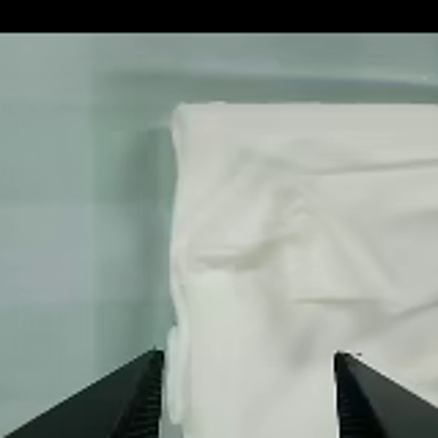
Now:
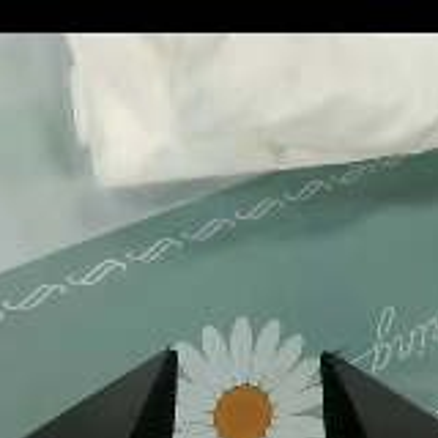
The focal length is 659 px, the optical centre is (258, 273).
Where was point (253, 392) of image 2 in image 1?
out of view
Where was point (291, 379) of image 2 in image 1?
out of view
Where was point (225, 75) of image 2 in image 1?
out of view
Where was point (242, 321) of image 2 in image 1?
out of view
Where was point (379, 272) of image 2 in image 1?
out of view
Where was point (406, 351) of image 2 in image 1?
out of view
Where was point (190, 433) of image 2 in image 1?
out of view
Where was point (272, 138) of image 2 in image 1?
out of view
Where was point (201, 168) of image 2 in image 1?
out of view
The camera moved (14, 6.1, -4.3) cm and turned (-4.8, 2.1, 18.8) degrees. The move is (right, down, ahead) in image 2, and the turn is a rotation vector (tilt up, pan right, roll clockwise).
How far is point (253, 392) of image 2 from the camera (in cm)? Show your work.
Match in image 1: out of view, so can't triangulate
Estimated depth ≈ 39.4 cm
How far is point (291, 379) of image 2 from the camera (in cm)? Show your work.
Match in image 1: out of view, so can't triangulate
Estimated depth ≈ 40.3 cm
